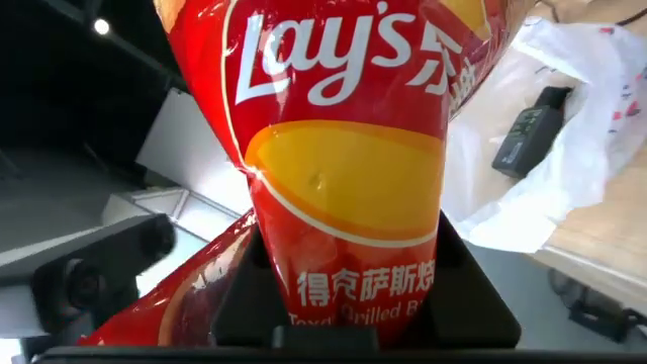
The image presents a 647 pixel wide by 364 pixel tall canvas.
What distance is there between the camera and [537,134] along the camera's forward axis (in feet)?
1.400

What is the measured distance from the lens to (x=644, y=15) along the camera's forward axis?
0.386 m

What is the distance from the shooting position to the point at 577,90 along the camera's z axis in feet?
1.308

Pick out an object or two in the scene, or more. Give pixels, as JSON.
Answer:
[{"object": "chip bag", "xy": [344, 173]}]

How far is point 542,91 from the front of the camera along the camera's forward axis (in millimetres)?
460

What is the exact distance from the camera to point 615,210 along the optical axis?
280 millimetres

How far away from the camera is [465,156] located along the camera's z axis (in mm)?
587

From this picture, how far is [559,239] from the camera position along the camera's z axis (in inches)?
12.57

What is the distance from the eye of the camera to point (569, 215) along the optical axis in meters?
0.320

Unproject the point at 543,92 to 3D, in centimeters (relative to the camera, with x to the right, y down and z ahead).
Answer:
(30.8, -12.3, 45.4)

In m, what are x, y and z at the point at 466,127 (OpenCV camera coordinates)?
(0.266, -0.098, 0.602)

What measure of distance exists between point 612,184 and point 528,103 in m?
0.229
